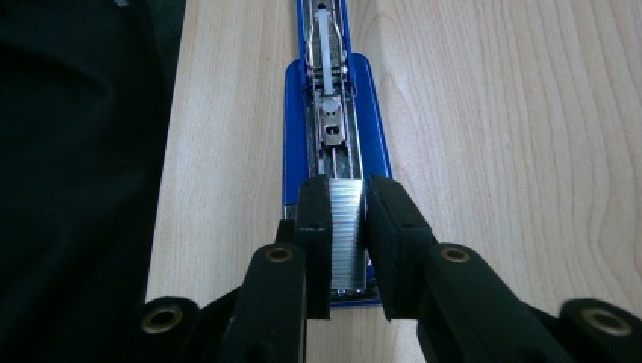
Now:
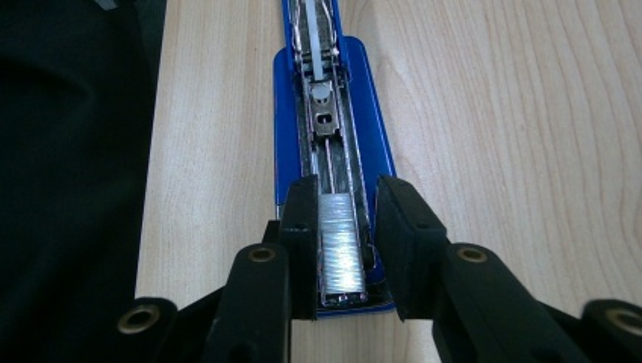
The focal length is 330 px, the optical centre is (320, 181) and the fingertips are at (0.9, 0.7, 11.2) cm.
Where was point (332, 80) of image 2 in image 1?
[340, 96]
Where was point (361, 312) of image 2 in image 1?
[355, 306]
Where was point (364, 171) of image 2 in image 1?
[365, 179]
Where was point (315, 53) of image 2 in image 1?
[326, 69]
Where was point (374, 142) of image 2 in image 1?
[375, 153]
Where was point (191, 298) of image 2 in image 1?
[202, 289]
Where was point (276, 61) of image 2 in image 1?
[288, 72]
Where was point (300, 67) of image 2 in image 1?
[312, 81]
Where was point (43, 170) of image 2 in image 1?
[61, 160]
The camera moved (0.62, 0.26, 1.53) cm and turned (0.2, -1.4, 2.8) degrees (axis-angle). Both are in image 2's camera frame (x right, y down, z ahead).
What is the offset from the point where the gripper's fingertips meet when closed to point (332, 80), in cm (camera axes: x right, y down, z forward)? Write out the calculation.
Match in image 1: (340, 96)
Lens distortion: small
With the camera's turn undone = (340, 96) rotated by (-0.2, 1.4, -2.8) degrees = (344, 96)
Disparity in y = 96 - 80 = 16 px
Pixels from centre = 96 - 181 = -85 px
Depth = (focal length * move down - pixels from centre * move ahead) / disparity = (330 * 0.26 - (-85) * 1.53) / 16 = (85.8 - (-130.05)) / 16 = 215.85 / 16 = 13.5 cm
Right of the camera = (x - centre x) * depth / focal length = (332 - 320) * 13.5 / 330 = 0.5 cm
Down from the camera = (y - centre y) * depth / focal length = (80 - 181) * 13.5 / 330 = -4.1 cm
Offset = (right, down, depth) - fingertips = (0.5, -4.1, 13.5) - (0.9, 0.7, 11.2) = (-0.4, -4.8, 2.3) cm
Between the fingers? no
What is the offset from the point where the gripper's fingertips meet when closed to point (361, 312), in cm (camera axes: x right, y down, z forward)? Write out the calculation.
Match in image 1: (355, 306)
Lens distortion: small
With the camera's turn undone = (355, 306) rotated by (-0.2, 1.4, -2.8) degrees = (369, 306)
Disparity in x = 369 - 361 = 8 px, too small to triangulate
Estimated depth ≈ 13.7 cm
Right of the camera = (x - centre x) * depth / focal length = (361 - 320) * 13.7 / 330 = 1.7 cm
Down from the camera = (y - centre y) * depth / focal length = (312 - 181) * 13.7 / 330 = 5.4 cm
Offset = (right, down, depth) - fingertips = (1.7, 5.4, 13.7) - (0.9, 0.7, 11.2) = (0.8, 4.7, 2.5) cm
Between the fingers? no
